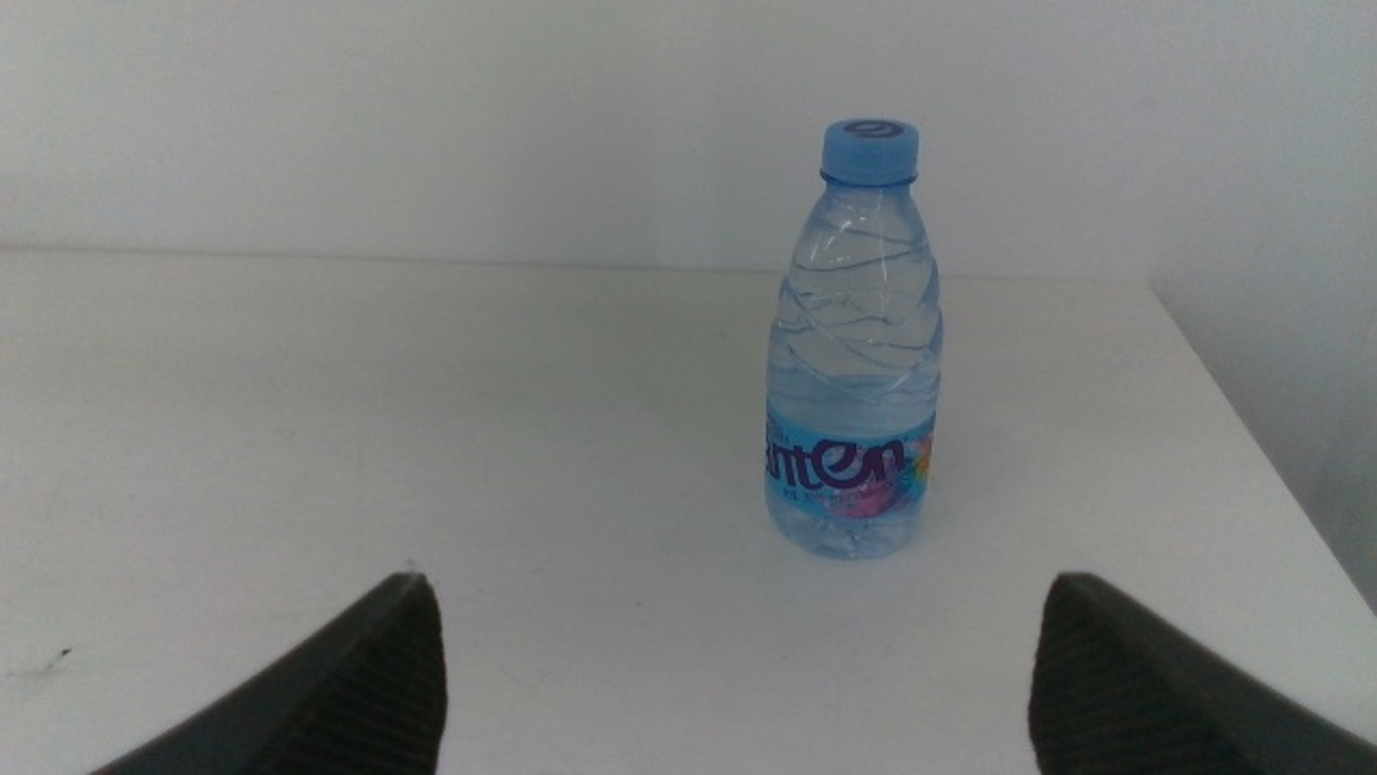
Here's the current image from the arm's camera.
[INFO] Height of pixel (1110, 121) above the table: 10.4cm
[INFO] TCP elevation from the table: 16.2cm
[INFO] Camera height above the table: 24.9cm
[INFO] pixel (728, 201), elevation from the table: 5.0cm
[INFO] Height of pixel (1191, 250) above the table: 2.7cm
